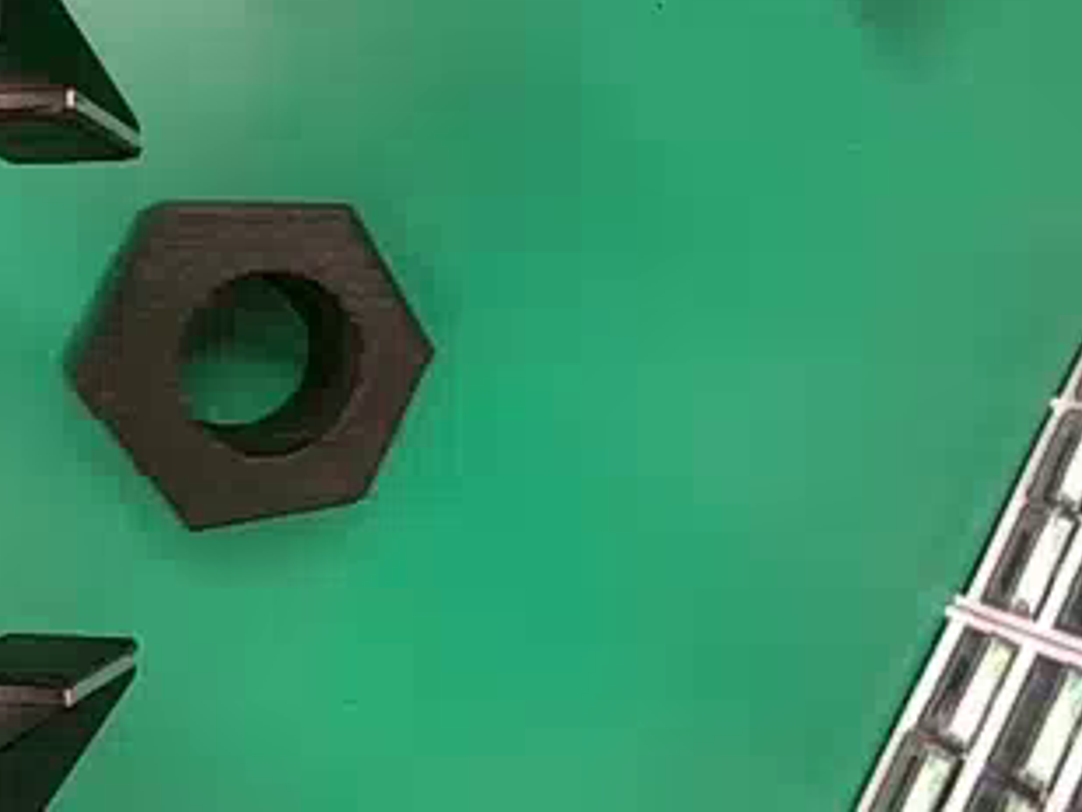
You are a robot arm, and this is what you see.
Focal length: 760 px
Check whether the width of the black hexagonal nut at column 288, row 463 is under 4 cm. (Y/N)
N
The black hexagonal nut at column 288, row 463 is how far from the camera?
approximately 207 mm
